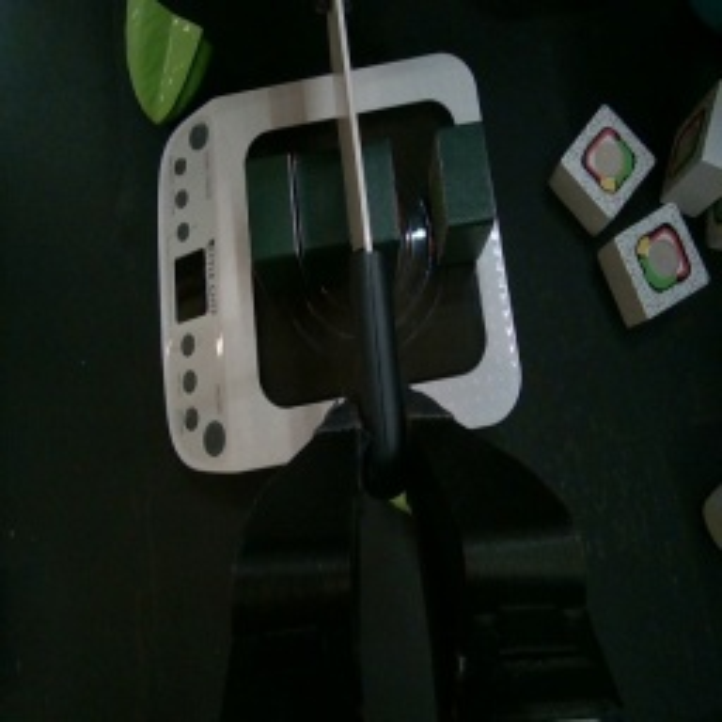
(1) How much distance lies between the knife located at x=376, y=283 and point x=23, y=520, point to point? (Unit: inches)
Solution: 10.3
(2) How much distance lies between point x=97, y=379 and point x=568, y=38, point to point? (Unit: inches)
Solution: 13.7
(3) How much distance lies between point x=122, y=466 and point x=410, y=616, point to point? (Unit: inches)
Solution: 7.1
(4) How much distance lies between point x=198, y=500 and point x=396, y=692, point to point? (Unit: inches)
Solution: 5.3
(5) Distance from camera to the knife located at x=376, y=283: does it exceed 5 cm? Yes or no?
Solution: yes
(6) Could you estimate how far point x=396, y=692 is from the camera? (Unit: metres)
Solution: 0.229
